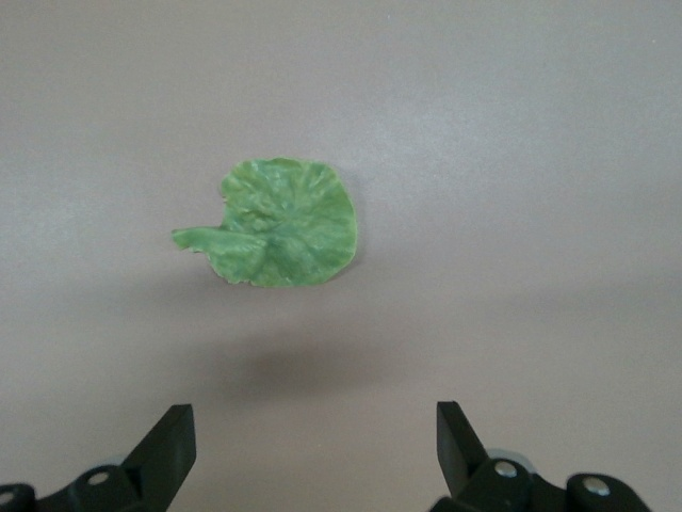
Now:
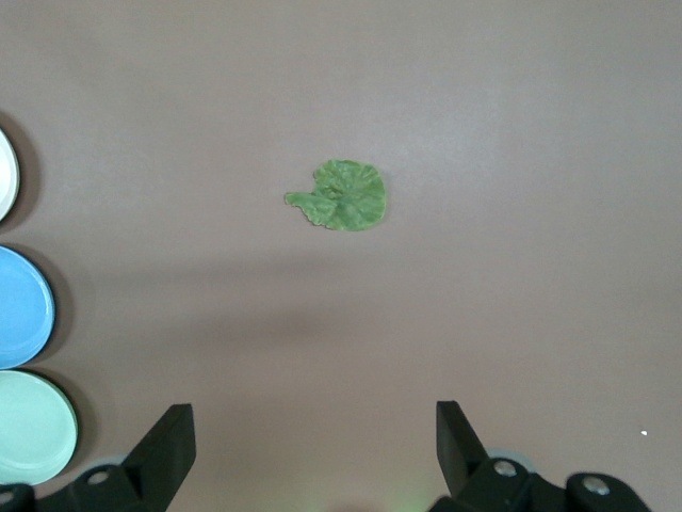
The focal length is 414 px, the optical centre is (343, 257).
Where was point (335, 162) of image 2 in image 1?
[256, 165]
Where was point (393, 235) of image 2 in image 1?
[377, 286]
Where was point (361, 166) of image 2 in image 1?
[305, 168]
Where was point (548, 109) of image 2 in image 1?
[640, 28]
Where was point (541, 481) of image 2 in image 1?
on the gripper
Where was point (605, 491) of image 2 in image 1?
on the gripper
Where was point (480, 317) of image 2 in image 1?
[547, 416]
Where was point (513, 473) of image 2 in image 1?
on the gripper
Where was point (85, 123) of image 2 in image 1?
out of view
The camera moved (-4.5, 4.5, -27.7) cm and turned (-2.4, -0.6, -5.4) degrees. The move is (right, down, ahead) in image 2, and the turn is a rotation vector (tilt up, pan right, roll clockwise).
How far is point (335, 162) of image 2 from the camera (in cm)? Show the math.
Match in image 1: (256, 165)
Lens distortion: small
Without the rotation = (256, 165) rotated by (2.4, 0.6, 5.4) degrees = (270, 139)
Parallax in x = 270 - 335 = -65 px
Pixels from centre = 270 - 343 = -73 px
Depth = (focal length * move right - pixels from centre * move ahead) / parallax = (414 * (-4.5) - (-73) * (-27.7)) / (-65) = (-1863 - 2022.1) / (-65) = -3885.1 / (-65) = 59.8 cm
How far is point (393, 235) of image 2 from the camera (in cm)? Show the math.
Match in image 1: (377, 286)
Lens distortion: small
Without the rotation = (377, 286) rotated by (2.4, 0.6, 5.4) degrees = (379, 272)
Parallax in y = 272 - 235 = 37 px
Pixels from centre = 272 - 257 = 15 px
Depth = (focal length * move down - pixels from centre * move ahead) / parallax = (414 * 4.5 - 15 * (-27.7)) / 37 = (1863 - (-415.5)) / 37 = 2278.5 / 37 = 61.6 cm
